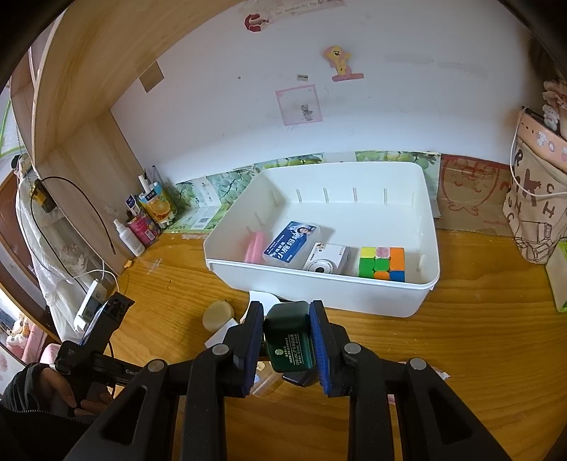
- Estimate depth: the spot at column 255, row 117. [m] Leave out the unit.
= 0.358
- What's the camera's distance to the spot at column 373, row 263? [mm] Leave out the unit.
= 239
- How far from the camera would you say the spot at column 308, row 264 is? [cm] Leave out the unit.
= 31.2
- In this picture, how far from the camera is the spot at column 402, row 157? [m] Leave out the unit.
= 0.315
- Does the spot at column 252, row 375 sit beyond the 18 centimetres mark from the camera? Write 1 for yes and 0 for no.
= 0
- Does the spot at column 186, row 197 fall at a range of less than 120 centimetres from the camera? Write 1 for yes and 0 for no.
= 1
